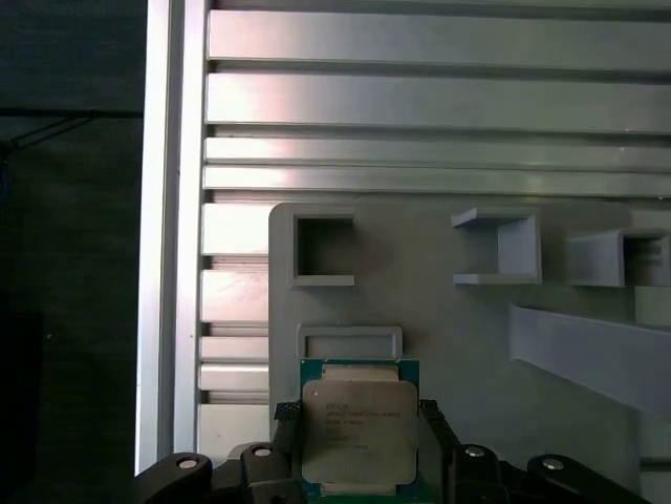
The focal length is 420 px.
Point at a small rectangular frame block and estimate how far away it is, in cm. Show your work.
Position in the image: (518, 267)
Edge pixels: (496, 208), (497, 283)
Size in the image = sqrt((497 - 496)^2 + (283 - 208)^2) = 75 px
Real size ≈ 3.8 cm
Distance from the camera = focal length * real size / size in the image = 420 * 3.8 / 75 = 21.3 cm
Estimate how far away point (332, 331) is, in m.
0.231
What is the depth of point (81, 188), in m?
1.098
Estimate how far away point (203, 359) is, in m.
0.248
